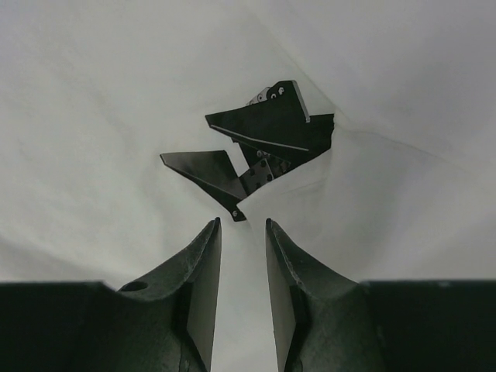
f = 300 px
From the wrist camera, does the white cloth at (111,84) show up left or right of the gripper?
left
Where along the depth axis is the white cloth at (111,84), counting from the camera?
15.1 cm
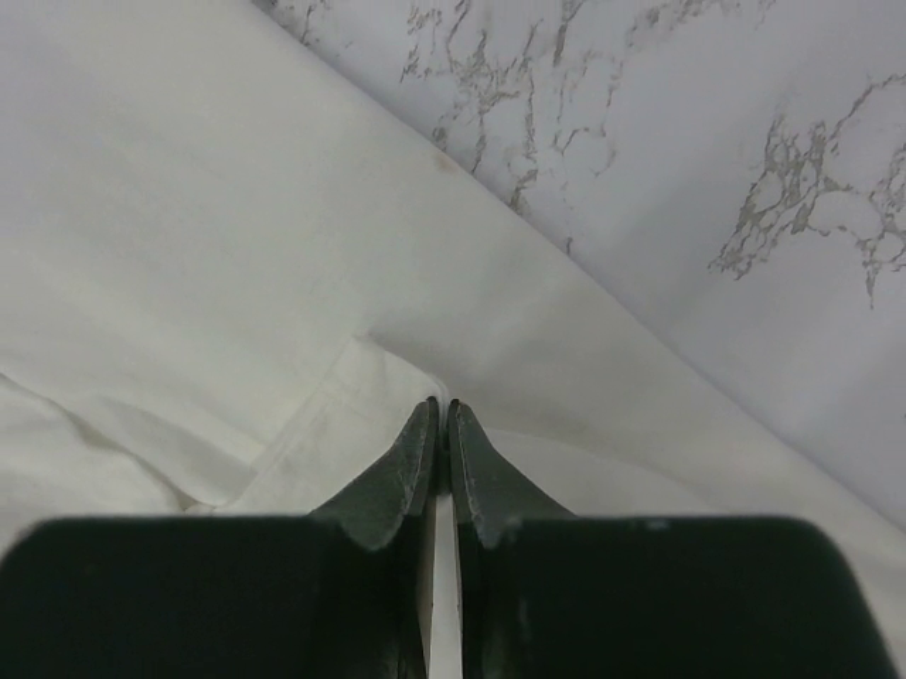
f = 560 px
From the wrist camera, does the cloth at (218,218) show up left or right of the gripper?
left
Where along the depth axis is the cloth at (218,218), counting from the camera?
15.7 cm
